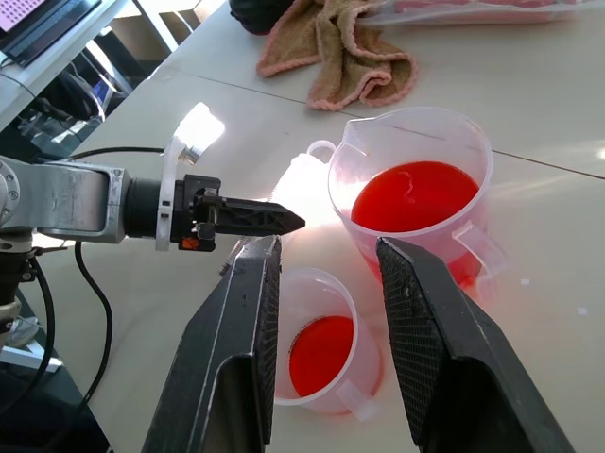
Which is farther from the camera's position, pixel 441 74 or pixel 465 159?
pixel 441 74

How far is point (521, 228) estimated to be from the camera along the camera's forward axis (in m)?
0.27

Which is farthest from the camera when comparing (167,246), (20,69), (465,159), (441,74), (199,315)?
(20,69)

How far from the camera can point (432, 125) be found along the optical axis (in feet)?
0.74

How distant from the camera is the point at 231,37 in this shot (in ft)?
2.02

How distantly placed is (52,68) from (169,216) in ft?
3.65

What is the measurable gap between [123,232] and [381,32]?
0.38m

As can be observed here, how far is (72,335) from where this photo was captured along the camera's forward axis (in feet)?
1.26

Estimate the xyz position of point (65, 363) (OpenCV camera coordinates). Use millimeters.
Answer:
(-232, 139, 367)

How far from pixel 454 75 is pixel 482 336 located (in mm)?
388

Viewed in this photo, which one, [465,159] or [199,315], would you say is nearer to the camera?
[199,315]

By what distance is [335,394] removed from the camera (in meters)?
0.19

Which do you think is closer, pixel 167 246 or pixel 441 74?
pixel 167 246

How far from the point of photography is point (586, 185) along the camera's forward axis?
0.27m

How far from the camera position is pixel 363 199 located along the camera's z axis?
0.823 ft

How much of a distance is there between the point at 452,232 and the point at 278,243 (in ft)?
0.41

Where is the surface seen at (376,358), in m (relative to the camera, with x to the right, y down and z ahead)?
(0.053, 0.090, 0.250)

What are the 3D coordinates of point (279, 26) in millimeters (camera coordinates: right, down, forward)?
(-26, -290, 539)

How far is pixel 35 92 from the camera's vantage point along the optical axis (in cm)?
105.3

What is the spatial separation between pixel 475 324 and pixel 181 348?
4.9 cm

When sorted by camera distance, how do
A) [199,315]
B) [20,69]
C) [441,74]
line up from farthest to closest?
1. [20,69]
2. [441,74]
3. [199,315]

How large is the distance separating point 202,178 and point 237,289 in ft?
0.73

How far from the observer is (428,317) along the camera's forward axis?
2.52 inches
